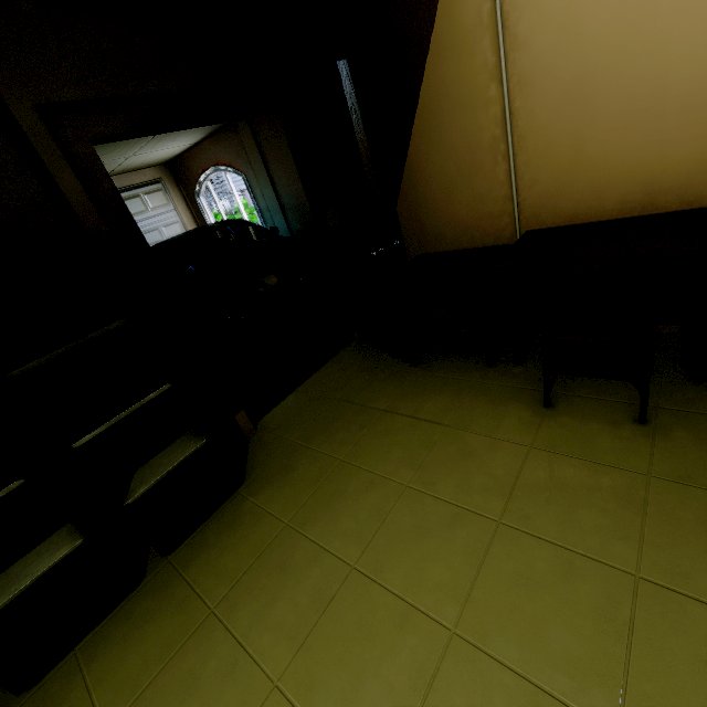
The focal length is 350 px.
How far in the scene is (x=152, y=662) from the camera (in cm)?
156

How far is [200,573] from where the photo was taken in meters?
1.87

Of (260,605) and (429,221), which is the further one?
(429,221)

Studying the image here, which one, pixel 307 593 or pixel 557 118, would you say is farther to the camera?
pixel 557 118

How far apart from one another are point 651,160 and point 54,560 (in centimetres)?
369

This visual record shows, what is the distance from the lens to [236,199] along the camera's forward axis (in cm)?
701

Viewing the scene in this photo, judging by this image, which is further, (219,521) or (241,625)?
(219,521)

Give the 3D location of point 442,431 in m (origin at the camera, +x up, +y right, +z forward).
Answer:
(-0.49, 0.56, 2.23)

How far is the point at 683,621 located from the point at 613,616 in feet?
0.64

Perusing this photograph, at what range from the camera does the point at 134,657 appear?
5.25ft

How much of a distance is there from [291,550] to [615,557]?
143 cm

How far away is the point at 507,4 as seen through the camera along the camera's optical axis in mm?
1998

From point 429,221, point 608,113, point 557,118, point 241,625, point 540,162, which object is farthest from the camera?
point 429,221

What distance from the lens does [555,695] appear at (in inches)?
43.5

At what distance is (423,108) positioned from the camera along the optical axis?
2541 mm

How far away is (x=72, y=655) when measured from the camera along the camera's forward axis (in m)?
1.70

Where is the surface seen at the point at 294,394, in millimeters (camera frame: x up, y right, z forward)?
(-372, -530, 3172)

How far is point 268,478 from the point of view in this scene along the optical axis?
2338 mm

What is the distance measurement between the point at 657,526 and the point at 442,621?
94cm

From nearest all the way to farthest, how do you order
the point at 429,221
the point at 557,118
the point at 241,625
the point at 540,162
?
1. the point at 241,625
2. the point at 557,118
3. the point at 540,162
4. the point at 429,221

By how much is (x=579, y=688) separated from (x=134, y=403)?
213 cm

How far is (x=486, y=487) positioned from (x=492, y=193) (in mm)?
2028

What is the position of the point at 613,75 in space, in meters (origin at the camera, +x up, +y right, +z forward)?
(1.49, 1.40, 1.90)
